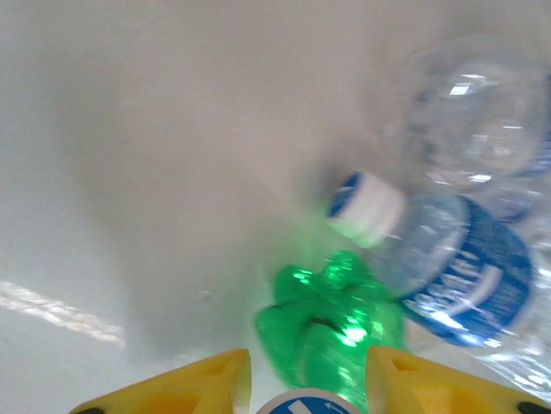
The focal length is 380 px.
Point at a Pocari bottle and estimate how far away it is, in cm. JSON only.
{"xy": [459, 270], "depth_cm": 15.0}
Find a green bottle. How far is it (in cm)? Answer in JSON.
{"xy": [323, 322], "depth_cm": 13.9}
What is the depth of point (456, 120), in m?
0.14
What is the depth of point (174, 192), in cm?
14.2
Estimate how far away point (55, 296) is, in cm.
13.2
